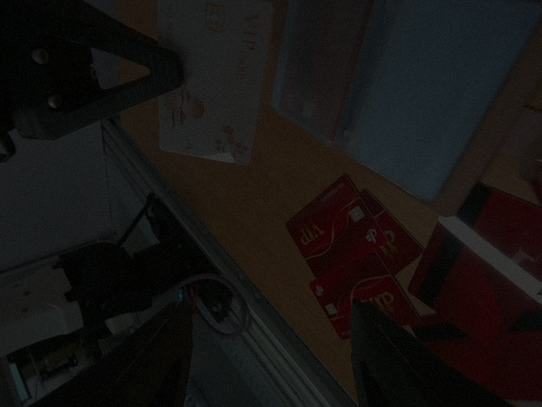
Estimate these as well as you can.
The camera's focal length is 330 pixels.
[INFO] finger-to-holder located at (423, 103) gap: 5.2 inches
